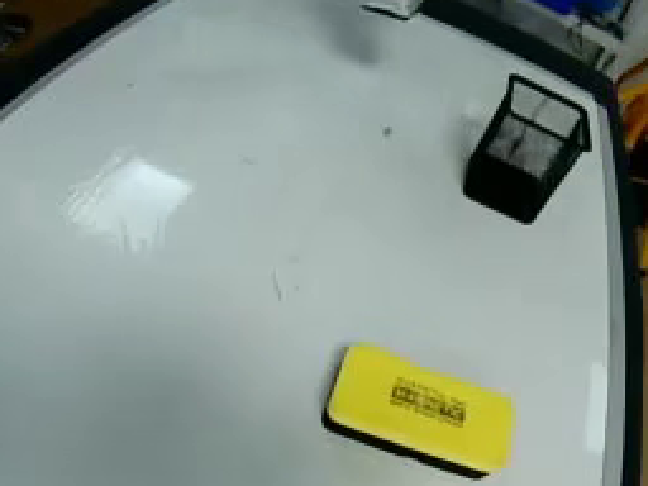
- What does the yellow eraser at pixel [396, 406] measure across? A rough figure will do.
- 5 cm
